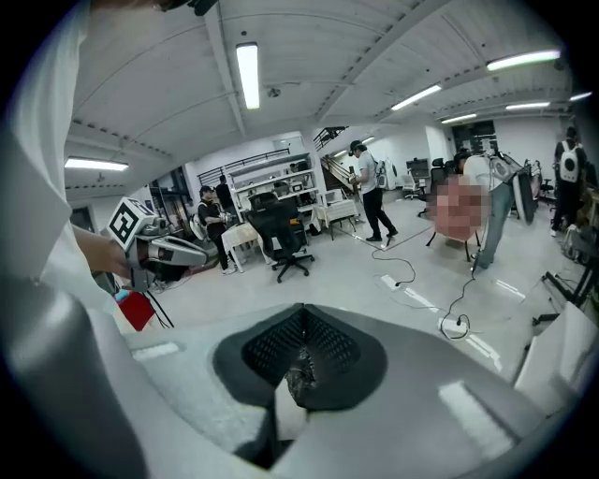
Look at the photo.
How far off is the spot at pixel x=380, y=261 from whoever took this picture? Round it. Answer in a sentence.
The camera is separated from the spot at pixel x=380, y=261 by 1.7 m.

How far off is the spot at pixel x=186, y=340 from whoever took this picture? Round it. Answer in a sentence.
The camera is separated from the spot at pixel x=186, y=340 by 1.1 m.

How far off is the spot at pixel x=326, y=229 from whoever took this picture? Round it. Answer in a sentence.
The camera is separated from the spot at pixel x=326, y=229 by 3.4 m.

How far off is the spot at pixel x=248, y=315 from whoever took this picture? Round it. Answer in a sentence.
The camera is separated from the spot at pixel x=248, y=315 by 1.3 m.

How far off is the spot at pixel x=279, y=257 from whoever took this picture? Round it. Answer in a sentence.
The camera is separated from the spot at pixel x=279, y=257 by 1.7 m.

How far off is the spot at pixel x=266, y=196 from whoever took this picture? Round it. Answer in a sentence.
The camera is separated from the spot at pixel x=266, y=196 by 1.4 m.

